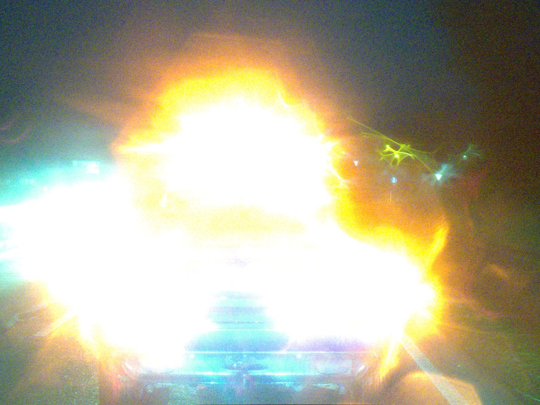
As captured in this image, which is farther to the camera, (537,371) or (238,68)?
(537,371)

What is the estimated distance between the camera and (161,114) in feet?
21.0

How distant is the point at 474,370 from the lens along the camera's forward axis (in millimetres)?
9263

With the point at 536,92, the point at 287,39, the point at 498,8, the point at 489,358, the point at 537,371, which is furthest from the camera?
the point at 498,8

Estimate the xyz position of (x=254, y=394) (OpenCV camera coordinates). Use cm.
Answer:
(-8, 104, 633)

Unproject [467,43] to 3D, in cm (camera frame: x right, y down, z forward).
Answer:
(727, -582, 4254)

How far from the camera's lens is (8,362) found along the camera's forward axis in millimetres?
9730

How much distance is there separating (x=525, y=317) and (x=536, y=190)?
25.1m

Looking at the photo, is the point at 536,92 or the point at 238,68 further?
the point at 536,92

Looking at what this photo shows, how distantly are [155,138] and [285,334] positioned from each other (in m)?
1.31

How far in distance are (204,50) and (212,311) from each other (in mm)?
1436

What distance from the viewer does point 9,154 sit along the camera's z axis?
2990cm

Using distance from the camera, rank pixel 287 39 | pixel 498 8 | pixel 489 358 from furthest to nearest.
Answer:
pixel 498 8
pixel 489 358
pixel 287 39

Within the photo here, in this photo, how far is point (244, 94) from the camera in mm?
6383

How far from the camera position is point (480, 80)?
162 feet

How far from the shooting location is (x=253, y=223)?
6.41 metres

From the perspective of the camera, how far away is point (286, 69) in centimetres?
641

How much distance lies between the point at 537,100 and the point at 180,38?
31.1 m

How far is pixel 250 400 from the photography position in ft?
20.7

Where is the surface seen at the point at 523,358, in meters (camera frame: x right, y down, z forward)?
(2.04, 1.25, 9.29)

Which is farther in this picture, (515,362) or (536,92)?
(536,92)

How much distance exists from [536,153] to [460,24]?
225 inches

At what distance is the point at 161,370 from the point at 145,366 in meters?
0.12
